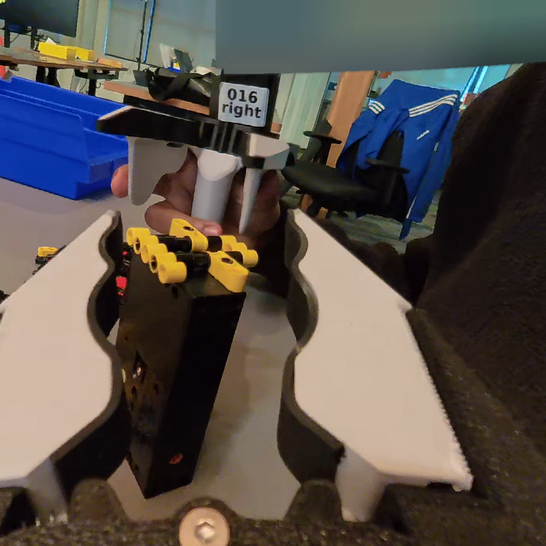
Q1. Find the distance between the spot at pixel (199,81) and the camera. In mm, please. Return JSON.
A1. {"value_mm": 1714}

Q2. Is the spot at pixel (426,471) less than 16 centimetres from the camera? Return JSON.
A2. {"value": true}

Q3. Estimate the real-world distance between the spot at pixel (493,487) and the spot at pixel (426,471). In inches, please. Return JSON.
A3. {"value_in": 0.3}

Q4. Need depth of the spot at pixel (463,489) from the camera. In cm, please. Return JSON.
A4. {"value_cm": 6.7}

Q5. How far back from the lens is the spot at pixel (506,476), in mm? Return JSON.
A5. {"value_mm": 69}

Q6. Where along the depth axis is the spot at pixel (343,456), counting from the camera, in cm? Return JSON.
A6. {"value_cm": 6.9}

